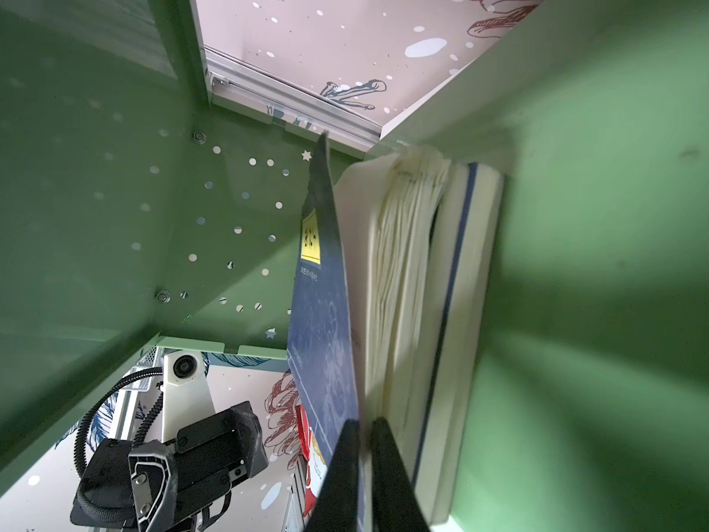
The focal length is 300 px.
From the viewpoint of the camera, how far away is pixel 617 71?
0.267 feet

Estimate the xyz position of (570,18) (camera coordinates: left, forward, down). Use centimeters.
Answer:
(-7.5, 10.0, -8.0)

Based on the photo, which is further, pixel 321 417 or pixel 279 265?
pixel 279 265

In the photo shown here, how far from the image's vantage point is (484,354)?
11.4cm

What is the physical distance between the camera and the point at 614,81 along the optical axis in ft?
0.268

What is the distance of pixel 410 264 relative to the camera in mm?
97

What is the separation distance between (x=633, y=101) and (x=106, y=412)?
79.0cm

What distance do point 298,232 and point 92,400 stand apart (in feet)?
0.607

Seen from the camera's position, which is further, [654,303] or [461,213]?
[461,213]

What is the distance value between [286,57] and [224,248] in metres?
0.404

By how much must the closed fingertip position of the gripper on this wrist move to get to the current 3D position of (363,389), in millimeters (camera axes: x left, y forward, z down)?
(-1, 1, -12)

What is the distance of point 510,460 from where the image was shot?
97 millimetres

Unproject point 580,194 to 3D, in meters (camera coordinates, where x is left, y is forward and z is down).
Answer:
(-0.067, 0.086, -0.020)

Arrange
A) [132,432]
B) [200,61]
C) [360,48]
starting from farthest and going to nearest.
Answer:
[132,432]
[360,48]
[200,61]

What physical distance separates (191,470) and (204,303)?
160 mm

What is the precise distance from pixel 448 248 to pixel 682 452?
7.0 centimetres

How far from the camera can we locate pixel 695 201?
0.205 ft

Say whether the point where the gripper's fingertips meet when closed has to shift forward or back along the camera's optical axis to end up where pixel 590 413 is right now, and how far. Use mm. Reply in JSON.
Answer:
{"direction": "back", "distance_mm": 17}

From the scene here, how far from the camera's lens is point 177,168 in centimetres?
25.2

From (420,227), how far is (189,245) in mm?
228

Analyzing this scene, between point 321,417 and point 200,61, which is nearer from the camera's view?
point 321,417

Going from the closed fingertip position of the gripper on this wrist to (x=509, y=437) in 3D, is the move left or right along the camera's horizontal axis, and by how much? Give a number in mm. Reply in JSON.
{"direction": "right", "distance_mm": 49}

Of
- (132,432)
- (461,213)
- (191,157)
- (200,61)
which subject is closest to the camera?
(461,213)

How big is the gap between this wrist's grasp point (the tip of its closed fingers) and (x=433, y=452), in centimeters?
3.2

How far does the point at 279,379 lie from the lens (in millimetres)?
689

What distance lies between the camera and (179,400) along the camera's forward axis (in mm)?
318

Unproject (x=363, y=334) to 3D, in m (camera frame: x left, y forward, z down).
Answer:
(-0.003, 0.097, 0.021)
